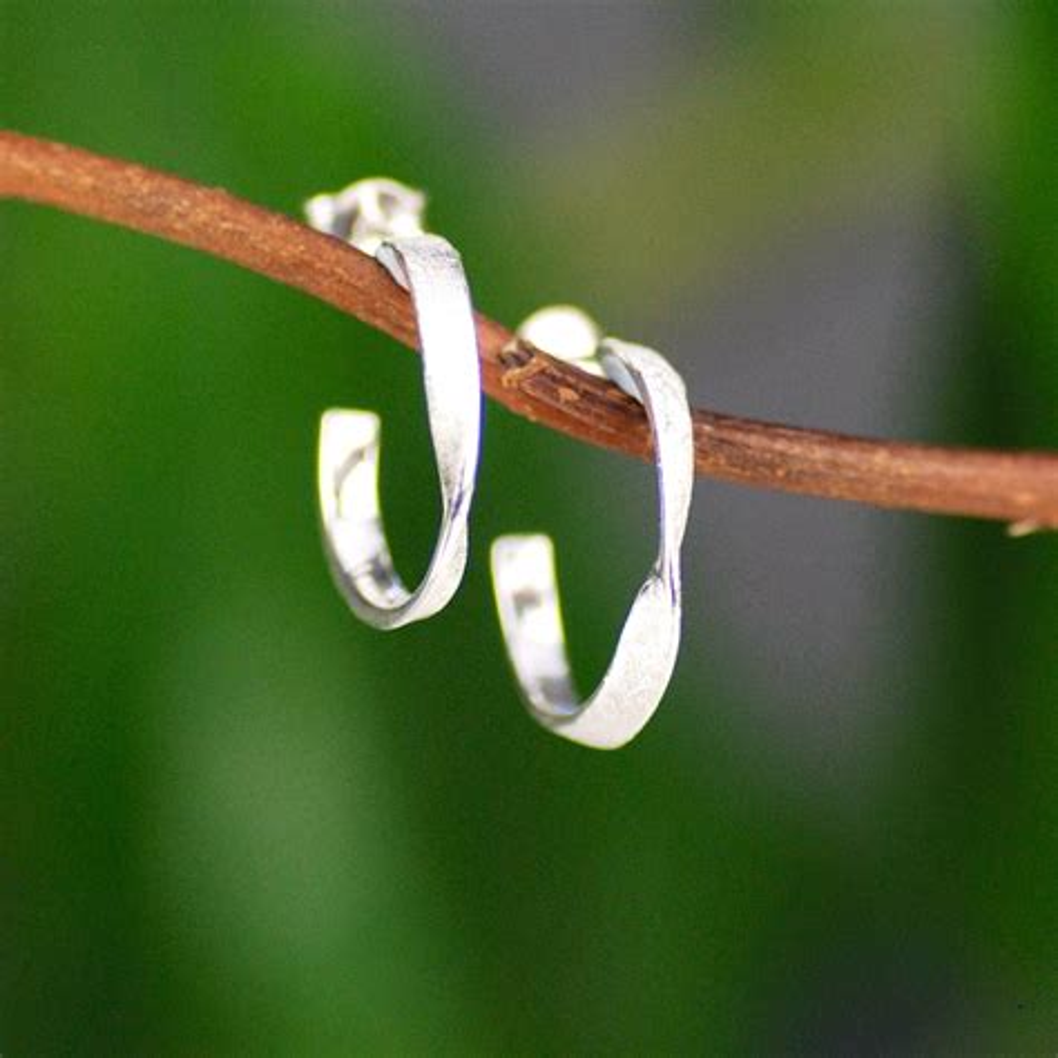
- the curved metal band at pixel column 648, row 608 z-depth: 0.122m
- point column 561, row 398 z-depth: 0.126m
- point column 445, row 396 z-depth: 0.120m
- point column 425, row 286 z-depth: 0.121m
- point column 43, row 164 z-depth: 0.128m
